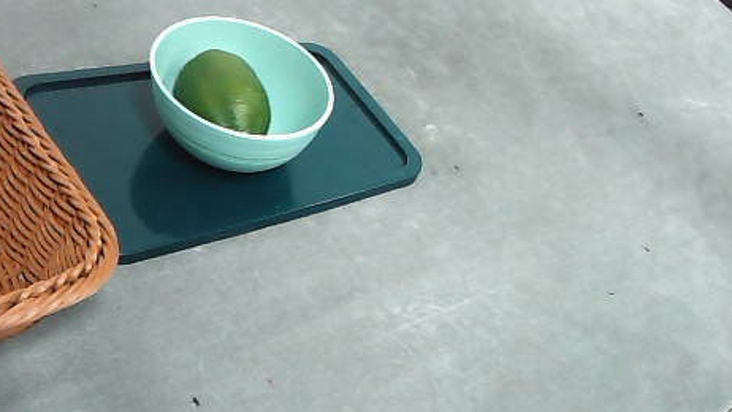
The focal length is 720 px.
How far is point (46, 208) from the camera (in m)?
0.370
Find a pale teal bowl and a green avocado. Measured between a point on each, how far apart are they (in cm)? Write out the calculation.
Pale teal bowl: pixel (300, 76), depth ≈ 50.1 cm
Green avocado: pixel (221, 89), depth ≈ 45.8 cm
Offset in the image plane ≈ 5.3 cm
Depth offset = 50.1 − 45.8 = 4.3 cm
Straight-line distance = √(offset in the image plane² + depth offset²) = √(5.3² + 4.3²) = 6.8 cm
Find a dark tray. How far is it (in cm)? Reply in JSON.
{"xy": [360, 154], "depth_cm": 54.1}
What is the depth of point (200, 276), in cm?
43.1
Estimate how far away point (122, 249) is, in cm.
42.1
